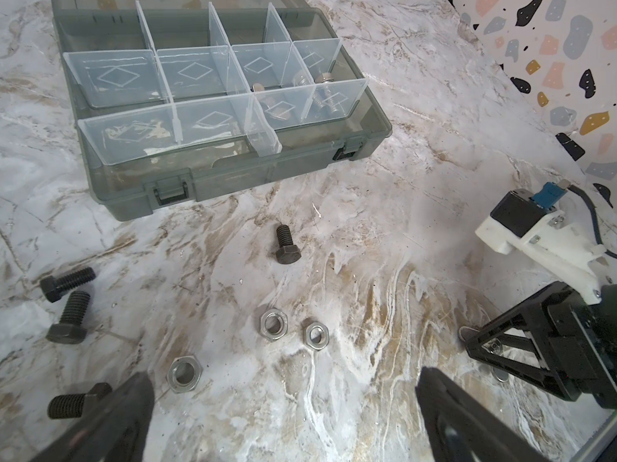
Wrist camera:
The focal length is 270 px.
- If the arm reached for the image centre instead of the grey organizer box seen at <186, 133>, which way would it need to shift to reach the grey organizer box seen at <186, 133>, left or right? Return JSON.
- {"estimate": "left"}
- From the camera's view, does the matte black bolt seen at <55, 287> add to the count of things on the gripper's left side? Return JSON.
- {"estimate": "yes"}
